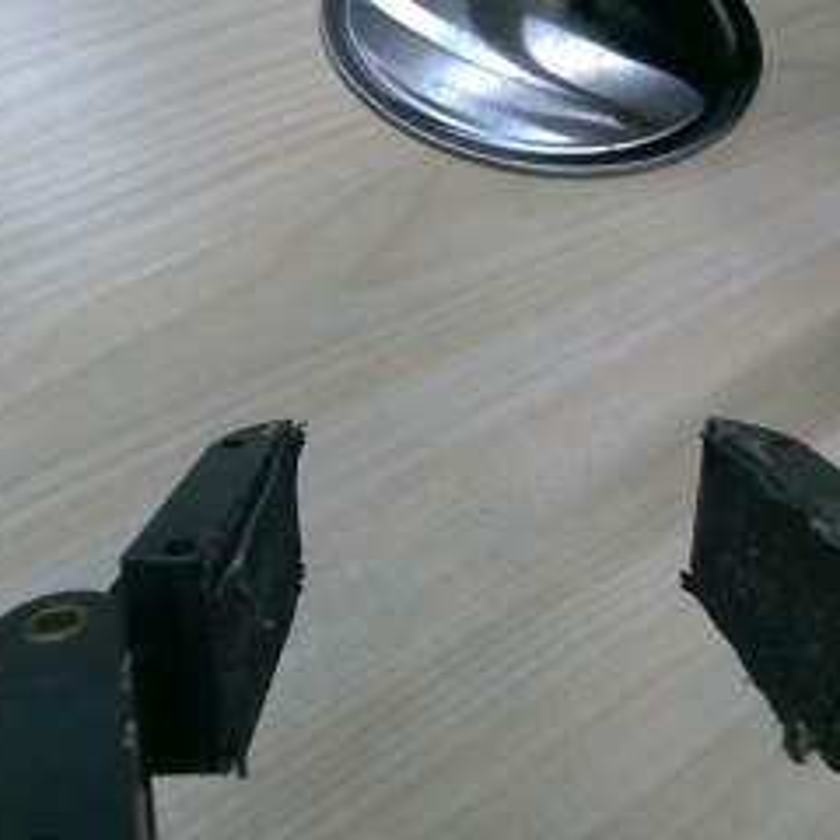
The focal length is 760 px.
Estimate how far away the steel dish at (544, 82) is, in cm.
25.3
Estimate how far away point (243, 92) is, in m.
0.235
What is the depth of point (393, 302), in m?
0.201
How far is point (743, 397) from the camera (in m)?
0.197
